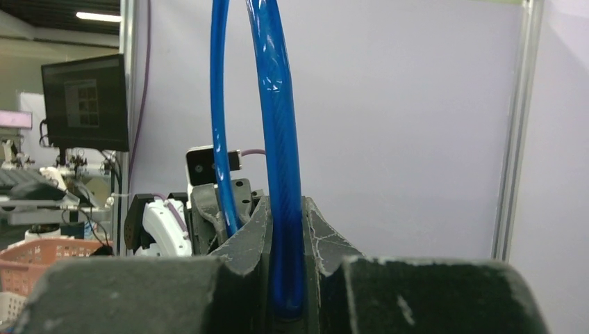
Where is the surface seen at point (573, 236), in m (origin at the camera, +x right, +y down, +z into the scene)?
(0.595, 0.146, 0.633)

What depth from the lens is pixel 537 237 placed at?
0.719m

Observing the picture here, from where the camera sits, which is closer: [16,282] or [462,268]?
[462,268]

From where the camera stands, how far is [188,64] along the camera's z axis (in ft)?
2.499

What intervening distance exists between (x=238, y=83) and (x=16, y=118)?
13.143 feet

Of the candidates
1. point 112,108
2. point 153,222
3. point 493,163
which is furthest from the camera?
point 493,163

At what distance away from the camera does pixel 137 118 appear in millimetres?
770

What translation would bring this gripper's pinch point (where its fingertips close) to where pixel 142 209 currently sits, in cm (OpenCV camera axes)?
(-26.0, 5.6, 37.1)

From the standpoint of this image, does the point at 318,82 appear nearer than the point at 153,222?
No

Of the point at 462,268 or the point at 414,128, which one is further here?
the point at 414,128

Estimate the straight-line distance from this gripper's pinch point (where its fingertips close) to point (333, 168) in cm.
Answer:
65.9

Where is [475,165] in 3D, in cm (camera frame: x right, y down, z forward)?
(49.1, -0.6, 80.3)

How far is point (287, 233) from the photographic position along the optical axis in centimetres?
11.1

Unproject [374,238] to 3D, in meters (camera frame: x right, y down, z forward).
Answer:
(0.223, 0.191, 0.818)

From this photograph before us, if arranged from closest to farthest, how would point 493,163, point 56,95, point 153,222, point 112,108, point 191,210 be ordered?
point 191,210 < point 153,222 < point 112,108 < point 56,95 < point 493,163

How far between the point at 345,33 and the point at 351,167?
1.133 ft

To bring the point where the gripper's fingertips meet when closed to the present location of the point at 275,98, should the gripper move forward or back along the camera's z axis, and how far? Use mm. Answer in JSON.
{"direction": "back", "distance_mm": 39}

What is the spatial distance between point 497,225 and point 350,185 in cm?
42.0

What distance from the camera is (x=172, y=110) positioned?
0.770 meters

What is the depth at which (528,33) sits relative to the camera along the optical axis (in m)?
0.749

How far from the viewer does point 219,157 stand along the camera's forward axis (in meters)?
0.219

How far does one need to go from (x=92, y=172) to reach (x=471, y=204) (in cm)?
420.4

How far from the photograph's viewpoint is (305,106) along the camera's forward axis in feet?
2.568

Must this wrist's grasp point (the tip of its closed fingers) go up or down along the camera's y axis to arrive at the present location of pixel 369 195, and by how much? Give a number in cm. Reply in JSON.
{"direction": "down", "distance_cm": 5.8}

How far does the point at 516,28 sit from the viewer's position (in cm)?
76.9

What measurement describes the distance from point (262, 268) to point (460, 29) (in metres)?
0.908

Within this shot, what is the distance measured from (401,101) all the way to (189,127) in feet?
1.816
